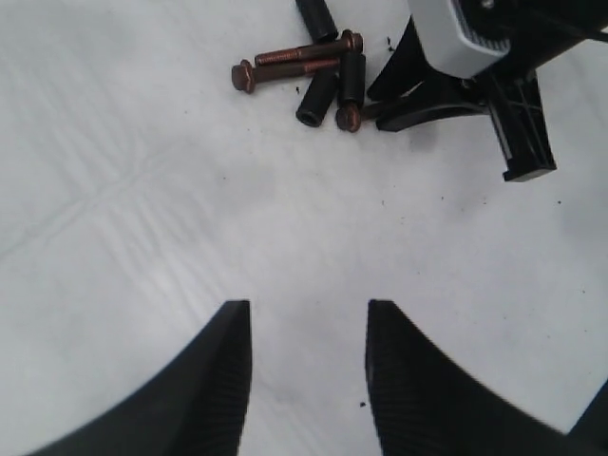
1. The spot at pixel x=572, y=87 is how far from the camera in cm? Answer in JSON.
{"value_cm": 39.2}
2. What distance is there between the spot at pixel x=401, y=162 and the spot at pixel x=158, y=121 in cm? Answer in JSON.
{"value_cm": 16.2}
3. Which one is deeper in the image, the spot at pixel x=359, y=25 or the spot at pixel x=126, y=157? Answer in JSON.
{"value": "spot at pixel x=359, y=25"}
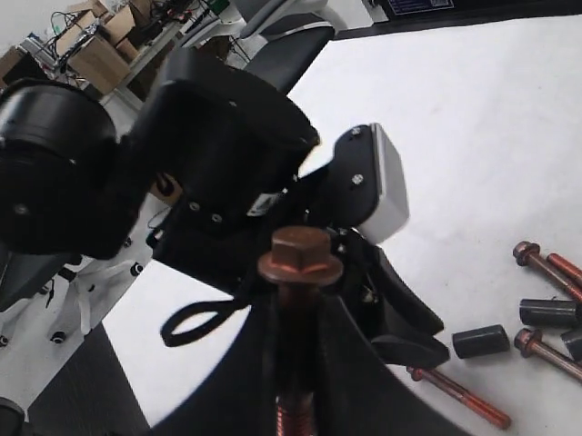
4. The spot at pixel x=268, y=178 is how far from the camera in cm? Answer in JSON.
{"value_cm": 20.0}
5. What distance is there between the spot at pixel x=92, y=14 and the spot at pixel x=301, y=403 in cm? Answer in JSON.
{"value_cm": 244.4}
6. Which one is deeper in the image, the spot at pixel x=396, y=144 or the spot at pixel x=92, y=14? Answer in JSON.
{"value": "spot at pixel x=92, y=14"}
